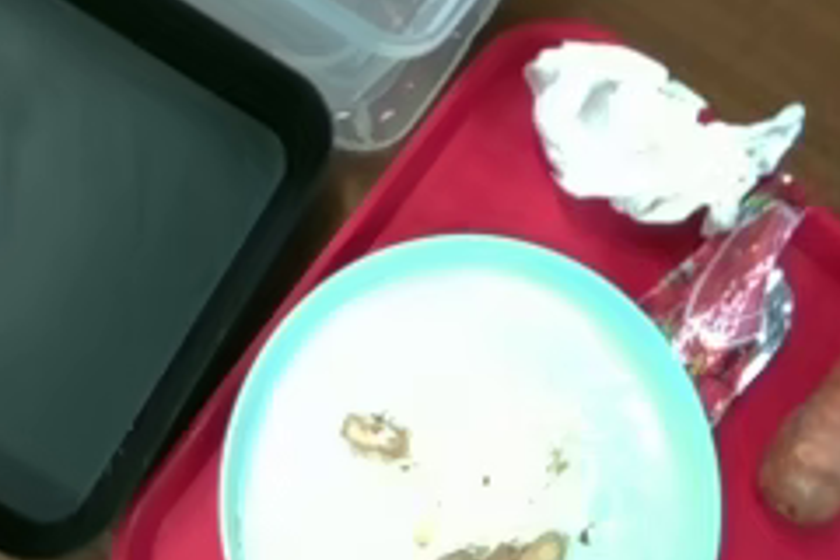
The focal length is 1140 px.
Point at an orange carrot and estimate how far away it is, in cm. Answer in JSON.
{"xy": [820, 460], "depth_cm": 41.9}
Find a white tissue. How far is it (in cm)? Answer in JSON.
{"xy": [649, 159], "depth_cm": 44.0}
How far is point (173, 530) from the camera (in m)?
0.394
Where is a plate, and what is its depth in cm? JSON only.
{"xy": [470, 337], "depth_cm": 42.7}
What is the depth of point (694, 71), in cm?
49.3
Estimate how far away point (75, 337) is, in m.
0.405
